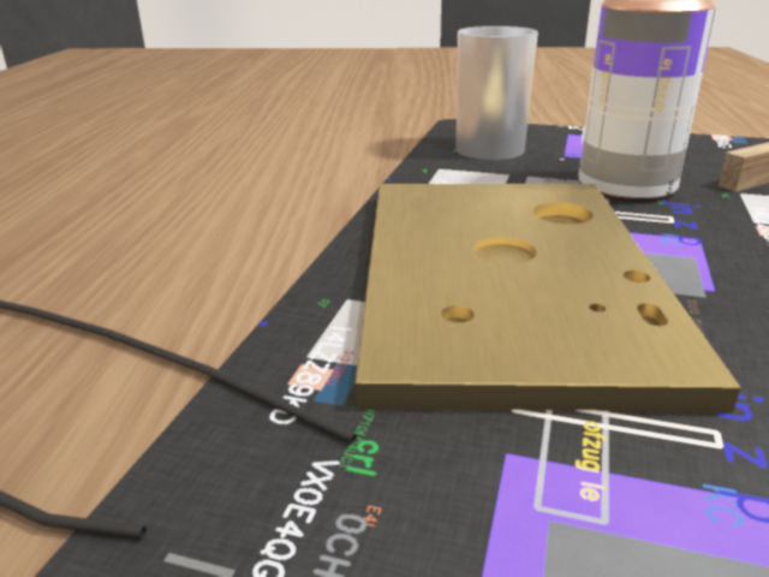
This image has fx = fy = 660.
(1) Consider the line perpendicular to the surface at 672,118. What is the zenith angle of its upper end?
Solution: Approximately 90 degrees.
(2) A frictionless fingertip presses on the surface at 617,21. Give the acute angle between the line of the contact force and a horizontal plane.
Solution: Approximately 0 degrees.
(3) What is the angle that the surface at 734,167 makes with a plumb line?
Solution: Approximately 1 degree.
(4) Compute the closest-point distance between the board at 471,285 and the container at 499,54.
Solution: Approximately 9 centimeters.
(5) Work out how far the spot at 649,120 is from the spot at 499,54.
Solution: Approximately 13 centimeters.
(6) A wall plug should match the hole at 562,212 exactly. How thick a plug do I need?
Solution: Approximately 3 centimeters.
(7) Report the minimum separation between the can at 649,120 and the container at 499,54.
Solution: Approximately 6 centimeters.
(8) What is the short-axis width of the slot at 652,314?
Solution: Approximately 1 centimeter.
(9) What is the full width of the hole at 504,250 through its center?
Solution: Approximately 3 centimeters.
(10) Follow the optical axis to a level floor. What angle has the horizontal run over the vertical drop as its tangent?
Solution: Approximately 62 degrees.
